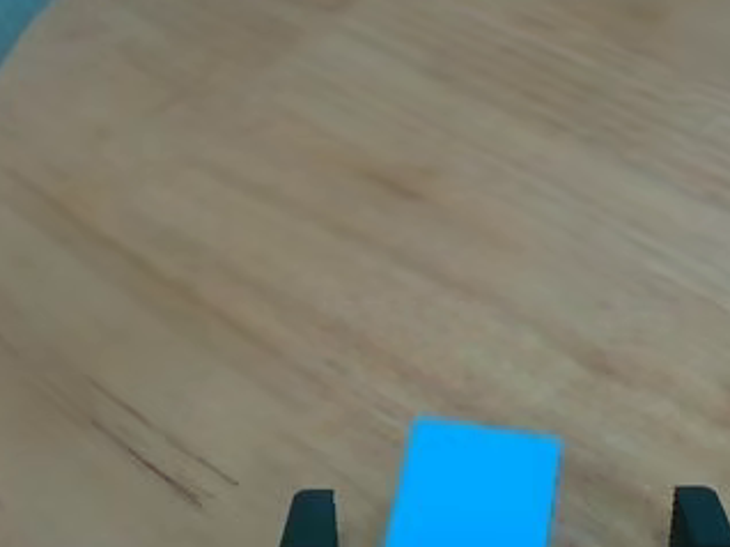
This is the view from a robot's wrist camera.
**In this picture, how far from the camera is the surface at <233, 520>?**
About 8.1in.

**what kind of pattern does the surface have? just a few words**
streaky wood grain

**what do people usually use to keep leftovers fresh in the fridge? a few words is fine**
a sealed food container

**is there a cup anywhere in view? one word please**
no

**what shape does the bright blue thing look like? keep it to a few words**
roughly rectangular

**Could you estimate how far the loose blue block seen at <476, 518> is from the camera?**
About 6.6in.

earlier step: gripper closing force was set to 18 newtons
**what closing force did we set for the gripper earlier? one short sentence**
the gripper closing force was set to 18 newtons.

**Using depth, how far is the loose blue block seen at <476, 518> from the surface at <233, 520>?**
About 2.5in.

